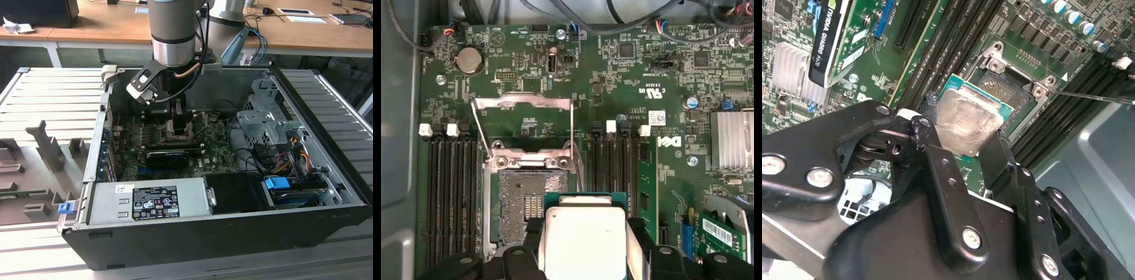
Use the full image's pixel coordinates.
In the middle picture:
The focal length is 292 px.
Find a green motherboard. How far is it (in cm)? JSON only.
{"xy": [650, 76], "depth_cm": 22.6}
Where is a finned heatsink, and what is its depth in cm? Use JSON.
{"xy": [744, 138], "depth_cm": 21.0}
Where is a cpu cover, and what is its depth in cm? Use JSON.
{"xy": [523, 98], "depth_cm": 22.6}
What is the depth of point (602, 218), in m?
0.153
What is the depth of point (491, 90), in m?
0.228
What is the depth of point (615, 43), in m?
0.229
